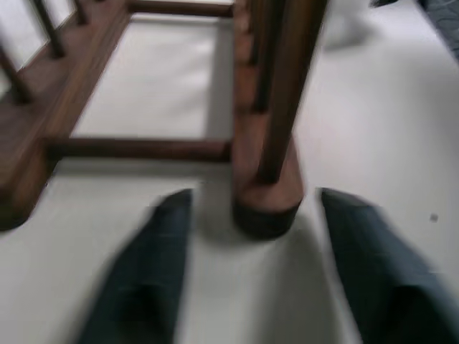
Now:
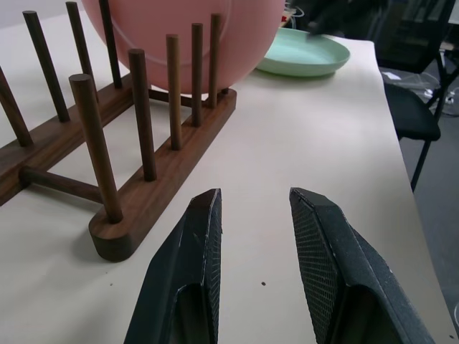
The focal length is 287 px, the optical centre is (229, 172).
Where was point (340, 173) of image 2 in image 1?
[380, 65]
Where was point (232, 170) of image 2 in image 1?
hidden
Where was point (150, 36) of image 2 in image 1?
out of view
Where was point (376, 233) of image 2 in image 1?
[447, 127]
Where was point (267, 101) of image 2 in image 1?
out of view
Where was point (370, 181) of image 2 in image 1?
[418, 71]
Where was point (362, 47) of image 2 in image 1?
out of view
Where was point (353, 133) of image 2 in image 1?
[379, 21]
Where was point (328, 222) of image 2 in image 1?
on the gripper
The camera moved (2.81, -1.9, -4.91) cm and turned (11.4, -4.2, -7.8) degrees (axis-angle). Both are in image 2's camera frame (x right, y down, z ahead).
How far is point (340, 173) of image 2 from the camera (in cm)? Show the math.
Match in image 1: (380, 65)
Lens distortion: small
Corrected for the turn = (380, 65) rotated by (-11.4, 4.2, 7.8) degrees = (410, 145)
Shift in x = 410 − 340 = 70 px
Pixels from centre = 410 − 229 = 181 px
Depth = (focal length × move right − pixels from centre × move ahead) / shift = (287 × 2.81 − 181 × (-4.91)) / 70 = (806.47 − (-888.71)) / 70 = 1695.18 / 70 = 24.2 cm
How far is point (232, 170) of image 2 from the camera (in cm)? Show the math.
Match in image 1: hidden, so can't triangulate
Depth by eye ≈ 22.7 cm
